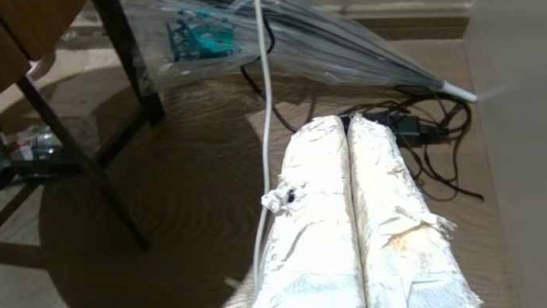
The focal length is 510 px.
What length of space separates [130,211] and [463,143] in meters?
0.549

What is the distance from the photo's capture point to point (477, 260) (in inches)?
28.70

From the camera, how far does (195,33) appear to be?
2.550ft

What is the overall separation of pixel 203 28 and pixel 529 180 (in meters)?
0.510

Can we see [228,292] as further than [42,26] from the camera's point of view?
Yes

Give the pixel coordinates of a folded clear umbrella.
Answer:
(310, 44)

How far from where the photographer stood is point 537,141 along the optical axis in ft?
2.001

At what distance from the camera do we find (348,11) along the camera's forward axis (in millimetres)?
884

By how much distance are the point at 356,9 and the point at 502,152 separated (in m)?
0.347

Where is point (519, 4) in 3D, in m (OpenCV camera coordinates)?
(0.326, -0.197, 0.652)

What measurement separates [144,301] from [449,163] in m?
0.514

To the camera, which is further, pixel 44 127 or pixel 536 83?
pixel 44 127

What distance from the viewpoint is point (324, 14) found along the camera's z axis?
82.8 cm

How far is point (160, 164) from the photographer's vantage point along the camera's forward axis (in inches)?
34.13

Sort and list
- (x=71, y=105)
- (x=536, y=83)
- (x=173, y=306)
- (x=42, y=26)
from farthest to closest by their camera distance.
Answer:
(x=71, y=105)
(x=173, y=306)
(x=536, y=83)
(x=42, y=26)

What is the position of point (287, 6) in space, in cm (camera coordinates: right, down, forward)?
(2.3, -23.3, 81.0)

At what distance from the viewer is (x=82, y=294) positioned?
2.473 ft

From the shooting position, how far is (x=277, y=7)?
0.804m
